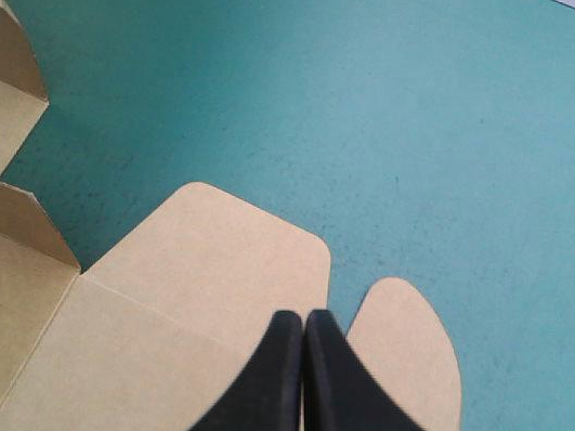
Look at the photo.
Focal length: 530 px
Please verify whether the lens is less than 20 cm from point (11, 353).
no
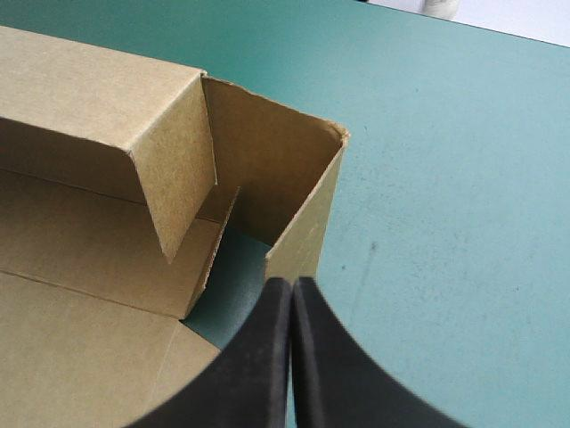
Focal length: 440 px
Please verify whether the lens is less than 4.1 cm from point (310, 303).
no
